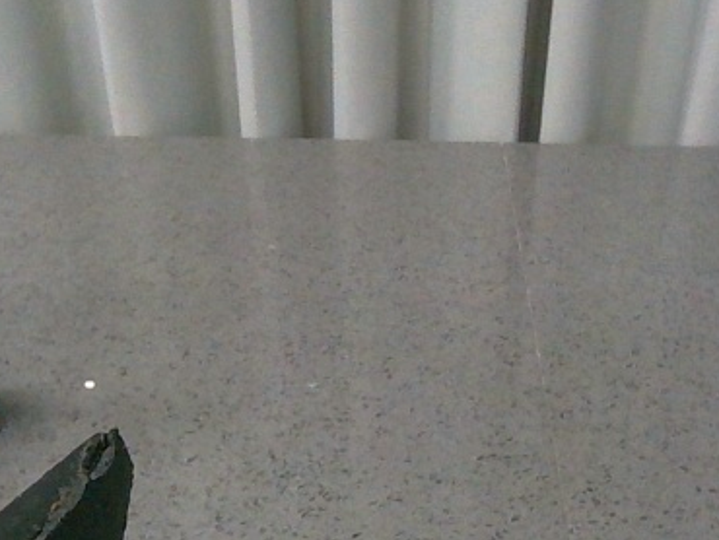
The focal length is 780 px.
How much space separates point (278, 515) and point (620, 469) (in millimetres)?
143

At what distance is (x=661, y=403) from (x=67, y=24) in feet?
1.950

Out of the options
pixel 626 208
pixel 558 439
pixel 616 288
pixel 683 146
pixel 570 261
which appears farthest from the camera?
pixel 683 146

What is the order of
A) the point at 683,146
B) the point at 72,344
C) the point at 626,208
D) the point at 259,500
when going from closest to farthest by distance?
the point at 259,500 → the point at 72,344 → the point at 626,208 → the point at 683,146

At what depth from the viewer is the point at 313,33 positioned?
0.677 meters

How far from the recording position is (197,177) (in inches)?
23.57

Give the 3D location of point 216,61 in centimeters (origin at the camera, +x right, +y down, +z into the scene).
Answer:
(-13.0, -19.0, 70.4)

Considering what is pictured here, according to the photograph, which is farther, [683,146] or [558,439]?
[683,146]

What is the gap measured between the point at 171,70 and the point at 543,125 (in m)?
0.331

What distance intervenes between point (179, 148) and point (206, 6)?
0.133 meters

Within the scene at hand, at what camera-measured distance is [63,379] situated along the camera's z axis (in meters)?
0.378

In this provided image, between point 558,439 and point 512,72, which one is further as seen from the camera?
point 512,72

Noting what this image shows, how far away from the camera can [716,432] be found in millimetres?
341

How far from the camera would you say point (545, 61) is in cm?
66.9

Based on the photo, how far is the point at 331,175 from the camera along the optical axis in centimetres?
59.7

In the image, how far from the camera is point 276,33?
661mm

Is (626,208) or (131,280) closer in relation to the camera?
(131,280)

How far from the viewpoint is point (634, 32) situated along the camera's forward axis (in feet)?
2.145

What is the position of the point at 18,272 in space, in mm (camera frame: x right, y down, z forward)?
(-209, 2, 471)

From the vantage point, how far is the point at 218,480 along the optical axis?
0.319 metres

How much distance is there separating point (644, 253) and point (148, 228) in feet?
1.061

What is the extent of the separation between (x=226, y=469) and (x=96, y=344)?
0.399ft

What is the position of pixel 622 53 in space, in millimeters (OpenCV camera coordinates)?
(224, -184, 658)
